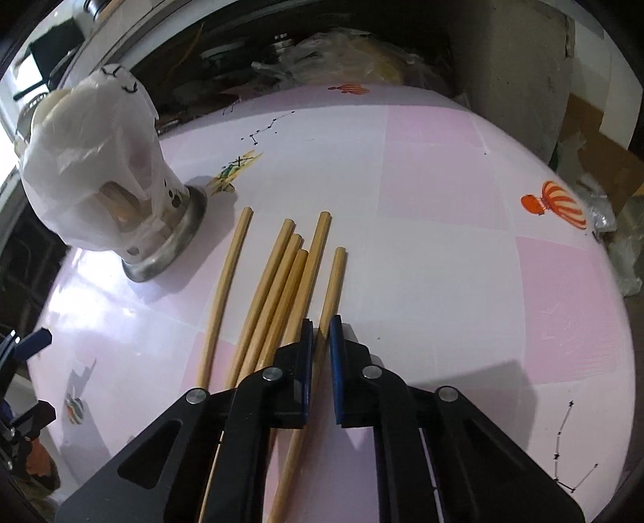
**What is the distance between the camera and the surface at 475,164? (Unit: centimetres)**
roughly 16.7 cm

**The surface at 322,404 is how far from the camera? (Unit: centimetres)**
roughly 11.0 cm

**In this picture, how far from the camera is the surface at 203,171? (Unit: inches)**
roughly 10.0 in

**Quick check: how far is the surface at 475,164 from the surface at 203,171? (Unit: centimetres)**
roughly 28.4 cm

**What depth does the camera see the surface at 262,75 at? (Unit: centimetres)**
roughly 56.6 cm

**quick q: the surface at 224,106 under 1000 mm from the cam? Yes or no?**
yes

